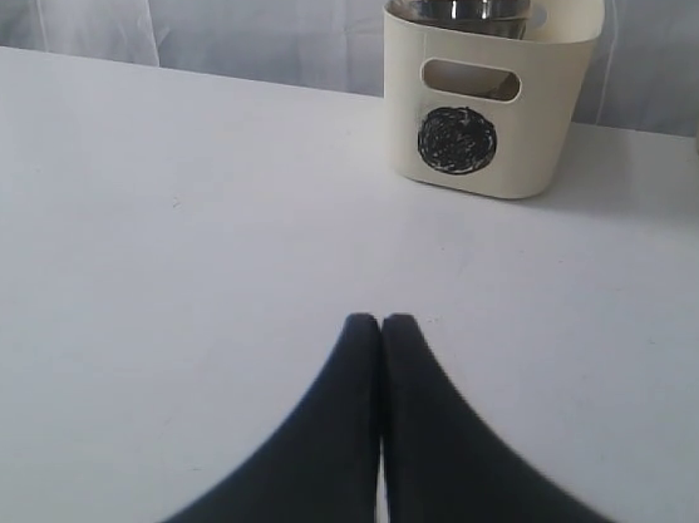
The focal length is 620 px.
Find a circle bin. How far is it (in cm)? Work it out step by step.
Location: (478, 103)
Endpoints: (384, 65), (576, 97)
Span in pixels = sqrt((576 - 384)^2 + (97 - 65)^2) = 195 px
True span ≈ 15.4 cm
Distance from the camera = focal length * true span / span in pixels = 620 * 15.4 / 195 = 49.0 cm
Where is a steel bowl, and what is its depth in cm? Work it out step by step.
Location: (501, 18)
Endpoints: (400, 18), (528, 18)
Span in pixels = 528 - 400 = 128 px
True span ≈ 10.3 cm
Distance from the camera = focal length * true span / span in pixels = 620 * 10.3 / 128 = 49.9 cm
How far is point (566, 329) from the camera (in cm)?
39.4
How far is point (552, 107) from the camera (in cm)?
47.8
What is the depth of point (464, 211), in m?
0.518
